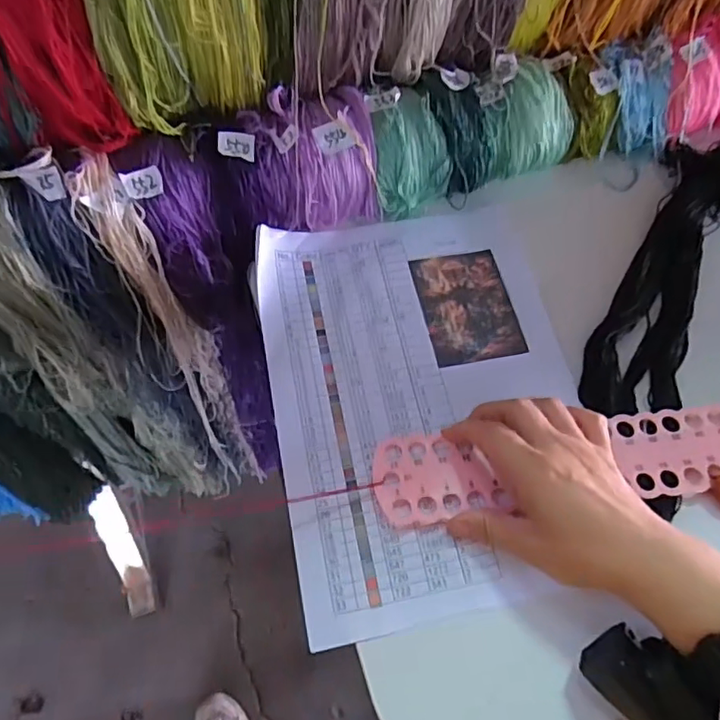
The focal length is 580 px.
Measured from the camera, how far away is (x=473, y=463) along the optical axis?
0.377 meters

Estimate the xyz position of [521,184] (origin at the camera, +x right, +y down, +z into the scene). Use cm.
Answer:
(13.6, -14.8, 49.1)

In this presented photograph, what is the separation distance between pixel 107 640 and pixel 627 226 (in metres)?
1.179

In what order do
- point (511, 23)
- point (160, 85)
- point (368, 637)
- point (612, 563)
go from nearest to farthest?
point (612, 563), point (368, 637), point (160, 85), point (511, 23)

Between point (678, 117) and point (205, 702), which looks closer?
point (678, 117)

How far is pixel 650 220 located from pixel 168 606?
112.8 cm

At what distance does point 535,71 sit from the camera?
463mm

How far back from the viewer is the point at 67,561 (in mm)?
1199

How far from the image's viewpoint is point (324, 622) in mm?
336

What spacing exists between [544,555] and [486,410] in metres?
0.094

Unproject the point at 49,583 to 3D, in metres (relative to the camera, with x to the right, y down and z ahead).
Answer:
(-0.636, 0.457, 1.190)

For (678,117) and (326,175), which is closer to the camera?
(326,175)

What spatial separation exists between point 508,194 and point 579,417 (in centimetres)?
21.1

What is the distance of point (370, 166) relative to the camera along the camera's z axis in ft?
1.419

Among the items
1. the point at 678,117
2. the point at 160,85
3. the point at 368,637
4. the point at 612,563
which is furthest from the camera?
the point at 678,117

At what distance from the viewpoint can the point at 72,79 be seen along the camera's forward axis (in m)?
0.358

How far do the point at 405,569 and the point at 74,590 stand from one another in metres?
1.079

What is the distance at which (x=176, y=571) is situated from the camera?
1.210 m

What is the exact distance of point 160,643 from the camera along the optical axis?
1157 millimetres

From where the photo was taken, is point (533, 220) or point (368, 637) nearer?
point (368, 637)

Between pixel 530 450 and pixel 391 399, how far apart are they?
108 millimetres

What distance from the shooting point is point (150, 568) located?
1.189 m

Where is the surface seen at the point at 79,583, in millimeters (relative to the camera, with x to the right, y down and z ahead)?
(-570, 453, 1180)
